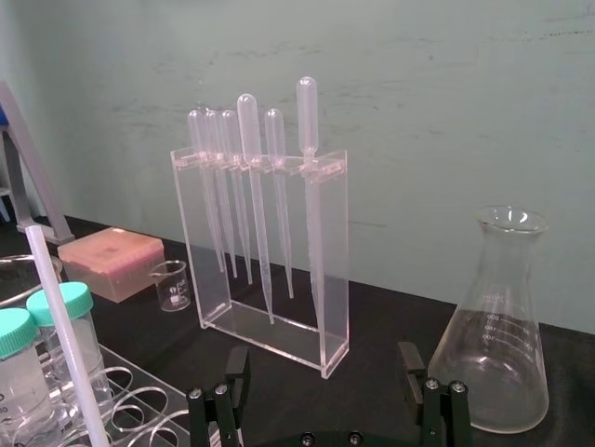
What distance separates the surface at (20, 97) from the camera? -> Around 1251 mm.
Point to any capped tubes, then give the depth in mm. -> (78, 300), 227 mm
How far would I have to move to get from the surface at (399, 98) to the pipette rack seen at (265, 247) in a straight line? -> I'd say 420 mm.
Could you estimate how far the rod seen at (63, 330) is from the camera? -> About 175 mm from the camera.
